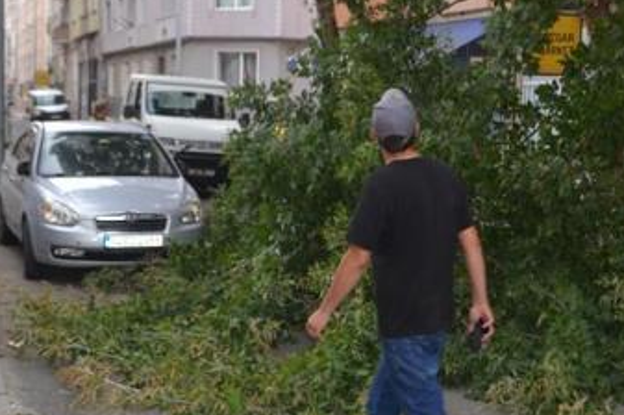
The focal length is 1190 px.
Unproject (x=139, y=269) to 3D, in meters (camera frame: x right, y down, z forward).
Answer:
(-1.59, 0.57, 11.13)

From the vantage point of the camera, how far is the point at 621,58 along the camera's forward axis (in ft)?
23.7

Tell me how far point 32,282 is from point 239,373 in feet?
17.2

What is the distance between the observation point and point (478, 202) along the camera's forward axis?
7.52 metres

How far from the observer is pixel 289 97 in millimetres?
8884

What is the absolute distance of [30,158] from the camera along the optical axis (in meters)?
12.8

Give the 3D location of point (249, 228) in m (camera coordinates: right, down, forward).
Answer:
(-0.46, 0.16, 8.90)

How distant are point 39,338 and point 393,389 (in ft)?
13.4

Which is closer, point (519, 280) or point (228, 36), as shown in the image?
point (519, 280)

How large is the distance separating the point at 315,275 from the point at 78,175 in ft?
16.0

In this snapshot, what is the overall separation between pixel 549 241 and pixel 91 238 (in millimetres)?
5085

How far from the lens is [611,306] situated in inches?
285

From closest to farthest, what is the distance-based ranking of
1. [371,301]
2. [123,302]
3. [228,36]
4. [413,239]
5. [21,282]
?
[413,239] → [371,301] → [123,302] → [21,282] → [228,36]

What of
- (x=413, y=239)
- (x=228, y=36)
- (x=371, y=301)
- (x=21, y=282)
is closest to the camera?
(x=413, y=239)

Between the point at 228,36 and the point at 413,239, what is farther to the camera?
the point at 228,36

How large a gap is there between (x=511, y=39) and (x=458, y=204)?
3303mm

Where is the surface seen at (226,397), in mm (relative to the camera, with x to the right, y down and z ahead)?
(-448, 1005, 6382)

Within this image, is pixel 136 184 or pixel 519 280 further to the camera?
pixel 136 184

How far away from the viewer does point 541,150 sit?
293 inches

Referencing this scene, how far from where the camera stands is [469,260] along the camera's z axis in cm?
467

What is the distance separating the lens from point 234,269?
8.65 metres

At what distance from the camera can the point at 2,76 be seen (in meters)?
19.3

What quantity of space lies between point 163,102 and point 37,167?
11.8 meters
